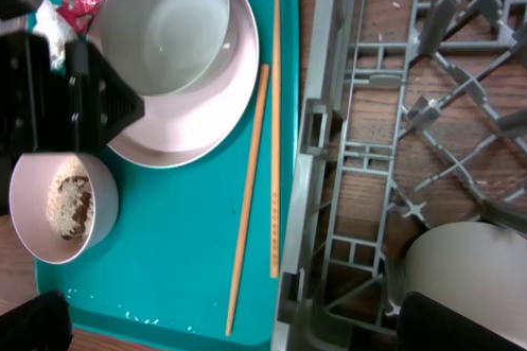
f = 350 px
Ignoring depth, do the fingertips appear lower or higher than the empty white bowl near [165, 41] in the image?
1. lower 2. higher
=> 1
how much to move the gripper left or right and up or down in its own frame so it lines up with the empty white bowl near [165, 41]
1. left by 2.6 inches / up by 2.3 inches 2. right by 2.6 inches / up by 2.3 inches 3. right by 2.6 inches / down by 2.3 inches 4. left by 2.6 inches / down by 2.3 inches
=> 1
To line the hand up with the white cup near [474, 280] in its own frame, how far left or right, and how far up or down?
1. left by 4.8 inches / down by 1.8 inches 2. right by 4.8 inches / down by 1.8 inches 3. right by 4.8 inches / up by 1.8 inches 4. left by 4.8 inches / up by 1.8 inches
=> 2
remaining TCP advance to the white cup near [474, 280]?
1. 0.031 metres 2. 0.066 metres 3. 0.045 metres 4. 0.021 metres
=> 2
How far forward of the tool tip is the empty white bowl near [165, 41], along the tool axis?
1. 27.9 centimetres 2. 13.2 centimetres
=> 1
